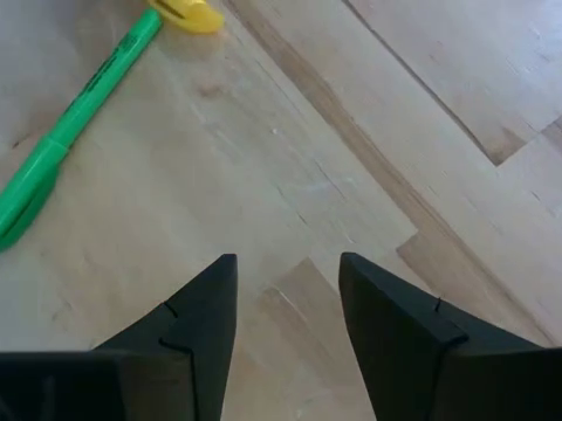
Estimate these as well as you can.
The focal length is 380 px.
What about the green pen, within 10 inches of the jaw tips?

yes

